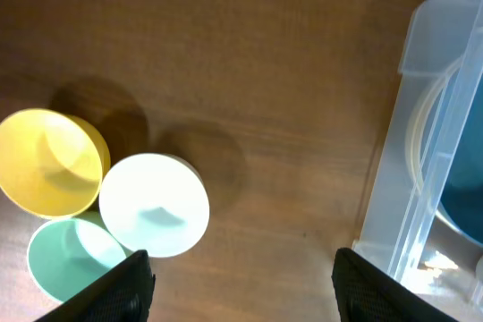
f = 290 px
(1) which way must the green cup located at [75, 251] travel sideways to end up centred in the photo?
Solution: right
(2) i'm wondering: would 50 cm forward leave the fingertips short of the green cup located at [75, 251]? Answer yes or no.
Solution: no
